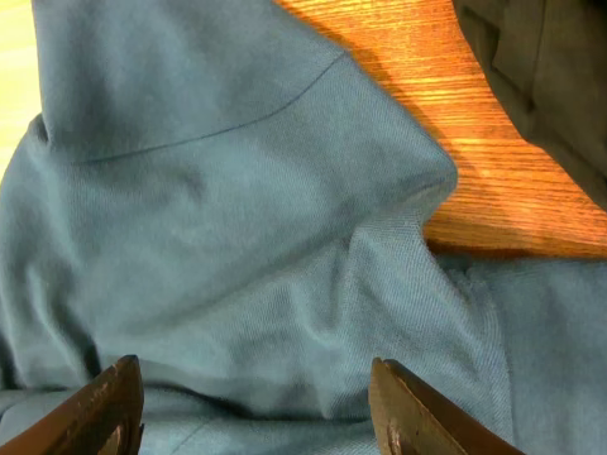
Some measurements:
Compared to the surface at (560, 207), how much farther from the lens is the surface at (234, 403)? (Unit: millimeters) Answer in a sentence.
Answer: The surface at (234, 403) is farther by 53 mm.
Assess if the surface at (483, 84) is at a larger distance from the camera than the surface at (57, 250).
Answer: No.
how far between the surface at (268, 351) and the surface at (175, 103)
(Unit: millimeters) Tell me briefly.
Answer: Just about 144 mm.
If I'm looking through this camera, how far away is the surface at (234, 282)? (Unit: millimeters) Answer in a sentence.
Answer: The surface at (234, 282) sits about 225 mm away.
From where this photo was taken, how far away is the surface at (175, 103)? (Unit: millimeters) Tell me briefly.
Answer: Approximately 219 mm.
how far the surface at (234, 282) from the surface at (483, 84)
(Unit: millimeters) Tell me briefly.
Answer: 153 mm
